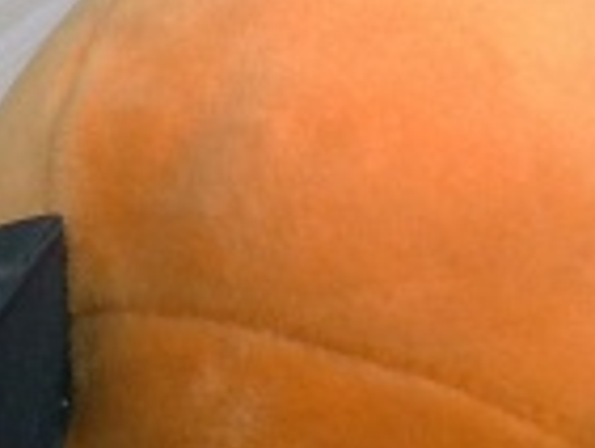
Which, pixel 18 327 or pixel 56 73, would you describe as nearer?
pixel 18 327

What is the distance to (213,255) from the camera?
82 mm

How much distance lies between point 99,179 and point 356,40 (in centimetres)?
2.8

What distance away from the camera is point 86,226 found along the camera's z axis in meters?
0.087

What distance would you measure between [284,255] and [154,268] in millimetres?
13

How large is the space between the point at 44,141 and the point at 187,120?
1.8cm

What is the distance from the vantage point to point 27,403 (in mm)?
77

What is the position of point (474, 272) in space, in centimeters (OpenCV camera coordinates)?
(1.5, 0.4, 8.0)

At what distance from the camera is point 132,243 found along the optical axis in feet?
0.280

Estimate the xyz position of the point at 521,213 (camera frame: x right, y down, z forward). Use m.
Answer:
(0.020, -0.001, 0.081)

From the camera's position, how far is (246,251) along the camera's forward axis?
81 mm

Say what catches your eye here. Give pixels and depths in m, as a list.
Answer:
- ball [381, 171]: 0.081 m

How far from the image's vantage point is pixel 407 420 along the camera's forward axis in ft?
0.256

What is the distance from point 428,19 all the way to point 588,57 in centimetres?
1.6

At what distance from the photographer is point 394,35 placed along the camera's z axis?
8.4 centimetres

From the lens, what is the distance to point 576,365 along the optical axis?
0.081 metres
